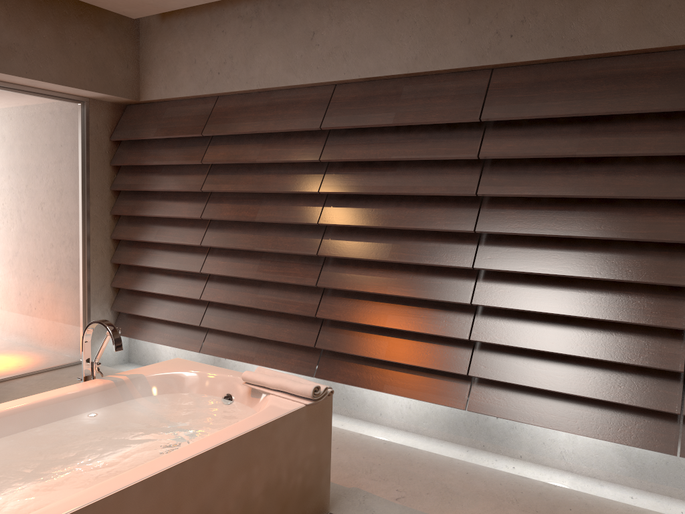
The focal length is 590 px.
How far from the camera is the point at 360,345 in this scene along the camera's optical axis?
11.5 feet

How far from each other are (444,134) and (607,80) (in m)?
0.83

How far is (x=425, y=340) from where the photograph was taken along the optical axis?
3325 millimetres

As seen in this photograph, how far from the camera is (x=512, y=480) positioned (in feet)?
9.09

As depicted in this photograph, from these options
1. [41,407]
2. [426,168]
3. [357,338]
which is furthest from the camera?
[357,338]

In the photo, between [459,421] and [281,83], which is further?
[281,83]

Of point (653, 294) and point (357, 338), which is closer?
point (653, 294)

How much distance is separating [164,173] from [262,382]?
248 centimetres

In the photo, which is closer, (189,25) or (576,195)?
(576,195)

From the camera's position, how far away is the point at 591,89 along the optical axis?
2788 mm

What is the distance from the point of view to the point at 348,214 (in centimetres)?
350

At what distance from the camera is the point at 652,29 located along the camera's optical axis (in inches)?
104

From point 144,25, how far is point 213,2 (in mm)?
702

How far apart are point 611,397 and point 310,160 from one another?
208 cm

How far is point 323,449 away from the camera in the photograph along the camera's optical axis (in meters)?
2.37

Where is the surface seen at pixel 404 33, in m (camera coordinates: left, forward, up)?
(-0.34, 3.29, 1.24)

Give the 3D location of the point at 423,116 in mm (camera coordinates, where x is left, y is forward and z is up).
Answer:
(-434, 3197, 759)

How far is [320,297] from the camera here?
3677mm

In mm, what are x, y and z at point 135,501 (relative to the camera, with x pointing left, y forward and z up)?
(555, 1590, -655)

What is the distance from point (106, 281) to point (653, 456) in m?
3.87

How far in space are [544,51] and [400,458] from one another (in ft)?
7.00

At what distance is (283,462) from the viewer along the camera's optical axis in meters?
2.15

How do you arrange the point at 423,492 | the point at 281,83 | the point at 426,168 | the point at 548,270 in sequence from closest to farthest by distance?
the point at 423,492 → the point at 548,270 → the point at 426,168 → the point at 281,83
